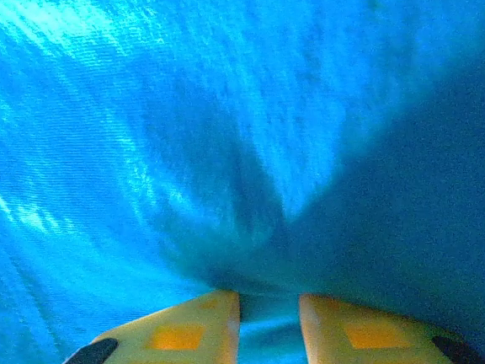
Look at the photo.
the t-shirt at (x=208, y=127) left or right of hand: Left.
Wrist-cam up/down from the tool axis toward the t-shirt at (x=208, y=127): Up.
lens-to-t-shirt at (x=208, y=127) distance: 2.6 inches.
